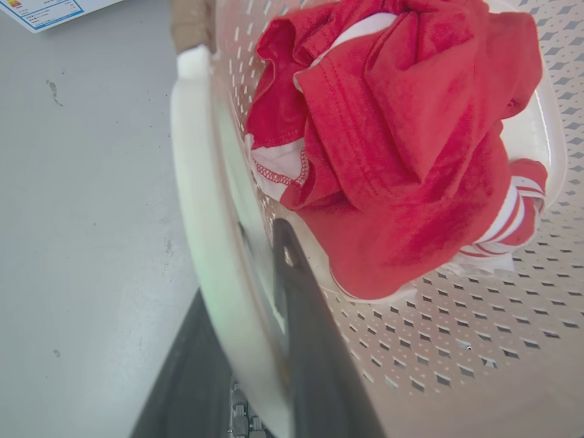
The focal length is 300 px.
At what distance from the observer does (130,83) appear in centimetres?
43.2

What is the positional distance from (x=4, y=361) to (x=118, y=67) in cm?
50.9

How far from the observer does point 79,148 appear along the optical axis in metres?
0.43

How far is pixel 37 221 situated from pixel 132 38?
324mm

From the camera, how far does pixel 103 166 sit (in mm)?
441

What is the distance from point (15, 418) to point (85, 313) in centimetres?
15.6

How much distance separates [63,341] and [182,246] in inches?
9.92

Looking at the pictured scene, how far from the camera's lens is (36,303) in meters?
0.45

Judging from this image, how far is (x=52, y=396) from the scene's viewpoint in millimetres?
339

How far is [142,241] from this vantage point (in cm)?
46.2

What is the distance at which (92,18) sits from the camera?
40.9cm

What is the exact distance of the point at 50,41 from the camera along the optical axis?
40.5cm

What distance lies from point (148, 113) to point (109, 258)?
24.0 centimetres

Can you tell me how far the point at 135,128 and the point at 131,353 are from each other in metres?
0.36

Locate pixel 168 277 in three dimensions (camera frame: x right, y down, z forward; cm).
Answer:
(-20.0, 9.5, 47.4)

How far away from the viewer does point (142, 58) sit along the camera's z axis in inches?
16.93

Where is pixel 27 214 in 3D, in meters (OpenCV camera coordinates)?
(-0.417, -0.006, 0.431)

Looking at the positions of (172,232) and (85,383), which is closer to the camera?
(85,383)

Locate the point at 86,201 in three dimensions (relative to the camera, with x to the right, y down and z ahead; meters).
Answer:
(-0.324, -0.028, 0.442)

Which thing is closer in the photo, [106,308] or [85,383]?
[85,383]
